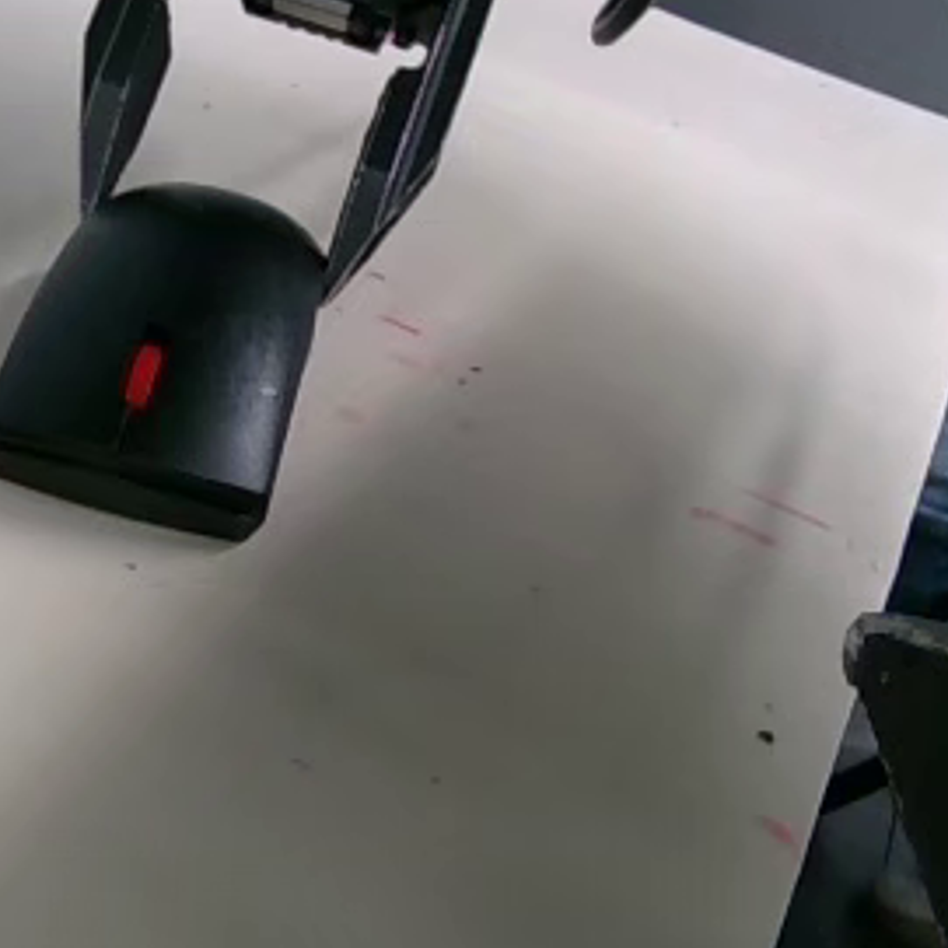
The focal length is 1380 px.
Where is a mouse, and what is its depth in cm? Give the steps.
Pixel: (155, 369)
Opposite edges: (30, 312), (296, 388)
Apparent size = sqrt((296 - 30)^2 + (388 - 312)^2) = 277 px
Real size ≈ 5.7 cm
Depth = focal length * real size / apparent size = 1380 * 5.7 / 277 = 28.4 cm
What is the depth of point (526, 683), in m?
0.25
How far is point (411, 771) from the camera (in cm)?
22.4
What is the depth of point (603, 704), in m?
0.25
